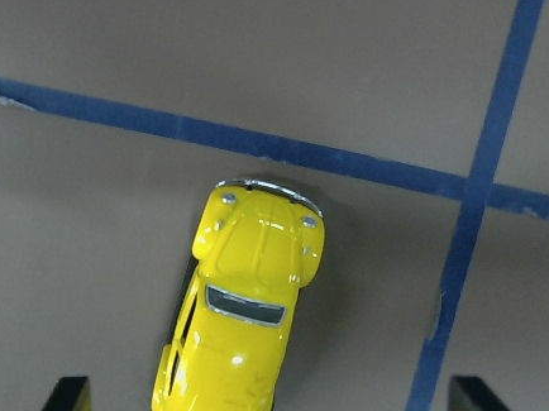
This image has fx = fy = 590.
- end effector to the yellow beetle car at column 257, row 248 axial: 5.2 cm
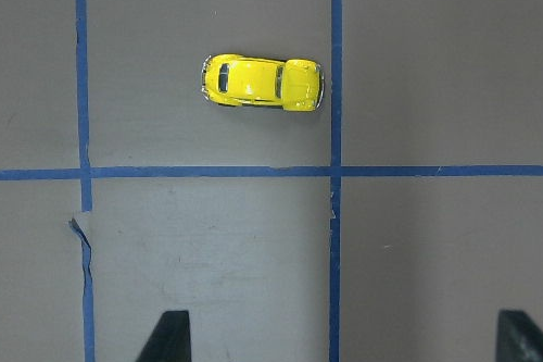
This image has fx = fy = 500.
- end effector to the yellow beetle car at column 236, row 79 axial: 30.2 cm
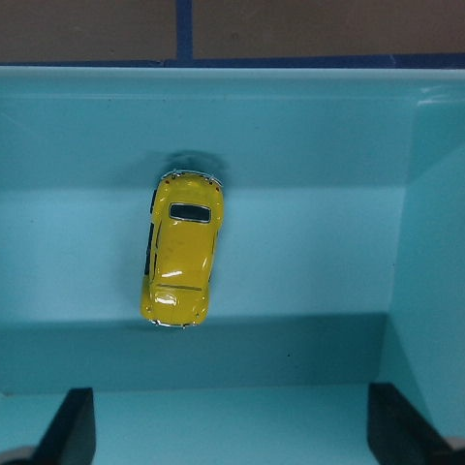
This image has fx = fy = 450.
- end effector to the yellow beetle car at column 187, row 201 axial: 12.4 cm
